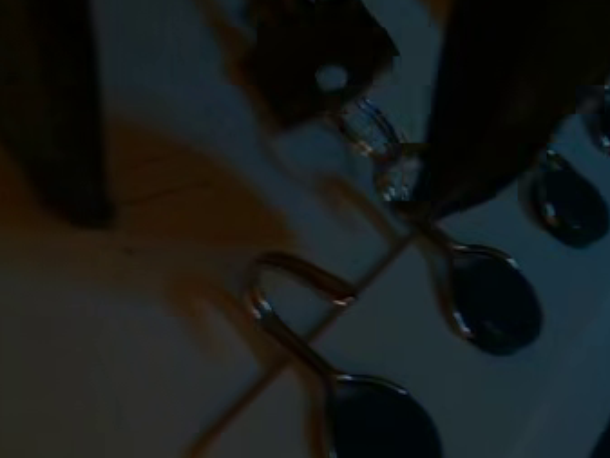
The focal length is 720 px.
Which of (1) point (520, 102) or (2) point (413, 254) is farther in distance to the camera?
(2) point (413, 254)

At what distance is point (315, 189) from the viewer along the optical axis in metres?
0.13

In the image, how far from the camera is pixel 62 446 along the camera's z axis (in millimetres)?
89

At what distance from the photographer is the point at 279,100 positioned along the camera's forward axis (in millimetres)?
115

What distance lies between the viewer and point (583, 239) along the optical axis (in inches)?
6.58

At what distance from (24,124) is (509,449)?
96 mm

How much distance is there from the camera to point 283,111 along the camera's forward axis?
0.12m

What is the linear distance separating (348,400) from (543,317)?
0.05 m

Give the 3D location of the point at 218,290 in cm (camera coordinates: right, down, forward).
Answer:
(-1.3, 0.9, 10.9)

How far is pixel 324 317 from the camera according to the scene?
4.70 inches

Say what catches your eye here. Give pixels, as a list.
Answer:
- key ring [381,160]

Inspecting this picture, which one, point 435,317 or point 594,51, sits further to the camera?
point 435,317

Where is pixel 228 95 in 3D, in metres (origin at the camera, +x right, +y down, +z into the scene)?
(-0.014, -0.023, 0.127)

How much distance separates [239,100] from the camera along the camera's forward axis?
0.12 m

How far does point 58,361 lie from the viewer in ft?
0.31

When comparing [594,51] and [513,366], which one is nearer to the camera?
[594,51]

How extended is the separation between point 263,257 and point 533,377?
5.8 cm

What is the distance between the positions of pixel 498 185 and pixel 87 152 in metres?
0.06
